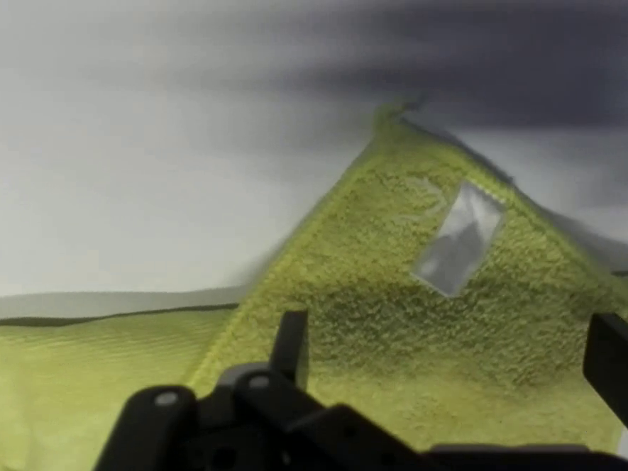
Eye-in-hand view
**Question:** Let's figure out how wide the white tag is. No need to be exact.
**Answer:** 2 cm

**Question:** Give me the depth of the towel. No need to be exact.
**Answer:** 18 cm

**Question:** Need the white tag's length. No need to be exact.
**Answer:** 4 cm

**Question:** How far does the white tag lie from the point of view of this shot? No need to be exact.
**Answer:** 18 cm

